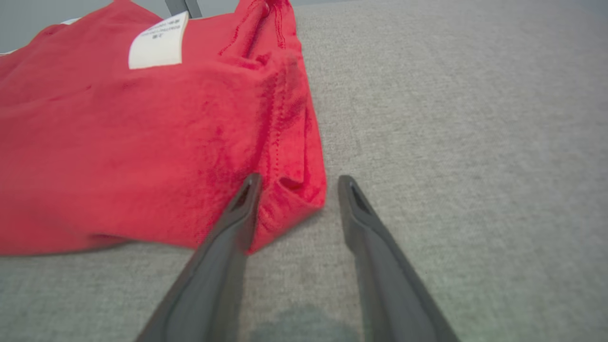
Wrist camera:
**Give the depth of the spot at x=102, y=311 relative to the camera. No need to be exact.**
8 centimetres

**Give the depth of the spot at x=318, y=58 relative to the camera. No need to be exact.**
16 centimetres

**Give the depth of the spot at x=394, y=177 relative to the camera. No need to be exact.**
10 centimetres

